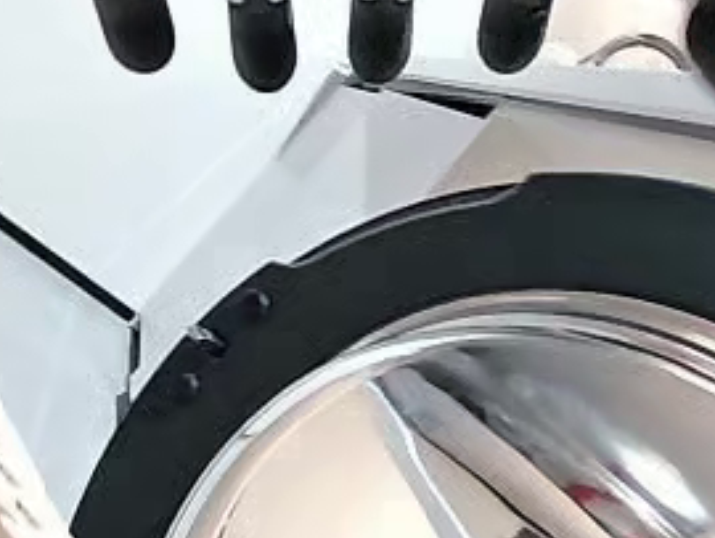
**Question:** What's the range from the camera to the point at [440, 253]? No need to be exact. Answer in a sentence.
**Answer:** The camera sees the point at [440, 253] at a depth of 38 centimeters.

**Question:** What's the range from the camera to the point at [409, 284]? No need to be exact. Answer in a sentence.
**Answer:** The camera sees the point at [409, 284] at a depth of 38 centimeters.

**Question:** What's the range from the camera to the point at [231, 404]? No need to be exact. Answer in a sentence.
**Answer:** The camera sees the point at [231, 404] at a depth of 41 centimeters.

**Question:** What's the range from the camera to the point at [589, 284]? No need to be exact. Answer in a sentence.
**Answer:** The camera sees the point at [589, 284] at a depth of 35 centimeters.

